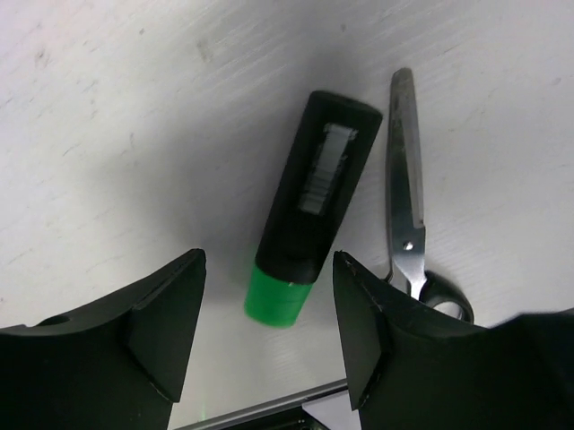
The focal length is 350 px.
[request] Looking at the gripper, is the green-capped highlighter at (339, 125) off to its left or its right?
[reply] Right.
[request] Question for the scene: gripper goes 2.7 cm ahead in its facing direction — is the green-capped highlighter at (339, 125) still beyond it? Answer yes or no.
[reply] No.
